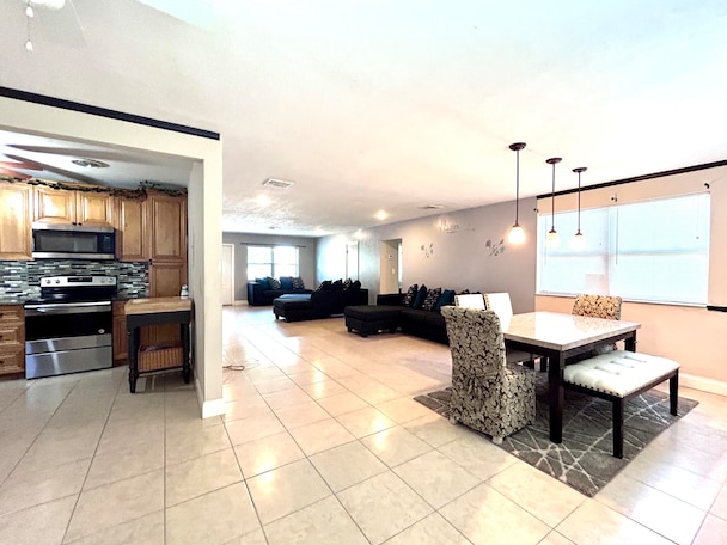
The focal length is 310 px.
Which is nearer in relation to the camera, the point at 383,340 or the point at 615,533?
the point at 615,533

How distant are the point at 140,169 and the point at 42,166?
105 cm

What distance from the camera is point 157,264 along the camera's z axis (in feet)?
13.2

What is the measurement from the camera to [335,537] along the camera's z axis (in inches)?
58.7

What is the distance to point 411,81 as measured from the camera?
73.9 inches

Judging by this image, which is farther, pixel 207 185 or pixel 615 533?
pixel 207 185

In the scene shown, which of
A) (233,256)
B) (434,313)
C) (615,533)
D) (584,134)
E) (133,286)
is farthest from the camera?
(233,256)

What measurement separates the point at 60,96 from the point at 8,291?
9.38 feet

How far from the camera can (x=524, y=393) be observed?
95.2 inches

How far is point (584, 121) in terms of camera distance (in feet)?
7.69

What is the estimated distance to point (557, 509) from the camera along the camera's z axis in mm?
1643

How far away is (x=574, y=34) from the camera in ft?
4.83

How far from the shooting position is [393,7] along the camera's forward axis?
134 centimetres

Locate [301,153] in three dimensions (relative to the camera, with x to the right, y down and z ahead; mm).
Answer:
(-613, -1195, 3128)

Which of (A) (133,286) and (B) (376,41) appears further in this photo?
(A) (133,286)

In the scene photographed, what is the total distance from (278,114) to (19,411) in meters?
3.37

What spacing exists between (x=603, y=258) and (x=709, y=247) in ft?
3.24

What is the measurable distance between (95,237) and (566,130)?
514 centimetres

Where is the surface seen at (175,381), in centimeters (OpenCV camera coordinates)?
(-210, 122, 350)

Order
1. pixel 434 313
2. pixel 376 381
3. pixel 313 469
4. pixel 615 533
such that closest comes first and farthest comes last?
1. pixel 615 533
2. pixel 313 469
3. pixel 376 381
4. pixel 434 313

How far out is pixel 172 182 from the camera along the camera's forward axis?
412cm

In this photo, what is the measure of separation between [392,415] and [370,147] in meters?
2.46

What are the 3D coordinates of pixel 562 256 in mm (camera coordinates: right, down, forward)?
(2978, -240, 4556)
